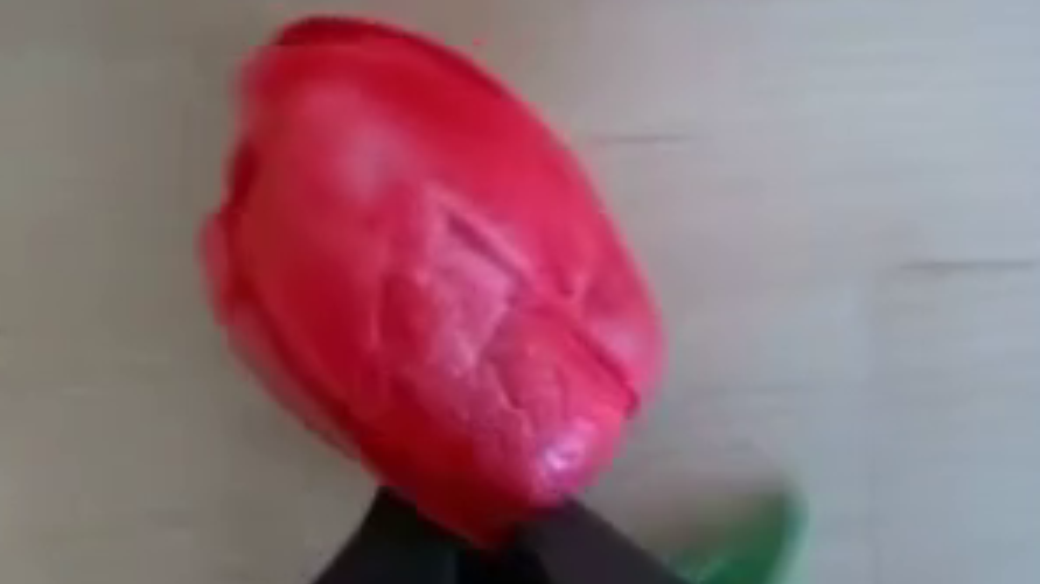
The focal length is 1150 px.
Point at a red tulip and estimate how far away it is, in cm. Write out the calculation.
Position in the image: (432, 323)
Edges: (242, 114), (619, 437)
Span in the image = sqrt((619 - 242)**2 + (437 - 114)**2) = 496 px
Real span ~ 4.3 cm
Depth = focal length * real span / span in the image = 1150 * 4.3 / 496 = 10.0 cm
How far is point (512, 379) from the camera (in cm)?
9.5
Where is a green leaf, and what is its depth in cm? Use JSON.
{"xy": [747, 568], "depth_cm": 12.5}
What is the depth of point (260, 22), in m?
0.117
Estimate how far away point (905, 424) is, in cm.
12.2
